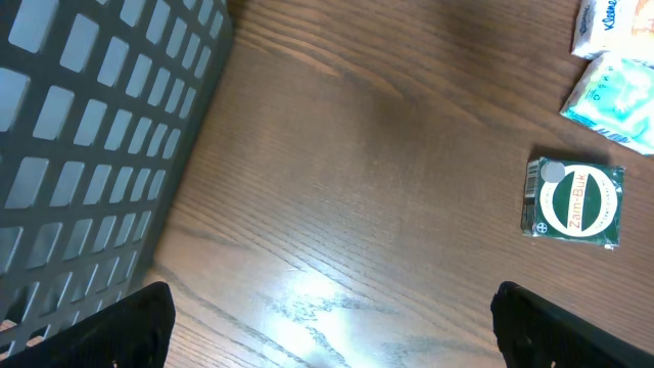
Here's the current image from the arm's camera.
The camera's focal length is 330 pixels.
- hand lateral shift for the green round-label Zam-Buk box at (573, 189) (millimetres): 192 to the right
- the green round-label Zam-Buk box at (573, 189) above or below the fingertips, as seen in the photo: above
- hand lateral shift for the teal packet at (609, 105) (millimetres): 217 to the right
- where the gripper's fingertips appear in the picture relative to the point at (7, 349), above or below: above
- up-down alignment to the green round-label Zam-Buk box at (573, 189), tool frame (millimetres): 44 down
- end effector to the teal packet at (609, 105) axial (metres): 0.184
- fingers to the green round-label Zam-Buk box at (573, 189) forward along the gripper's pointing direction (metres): 0.159
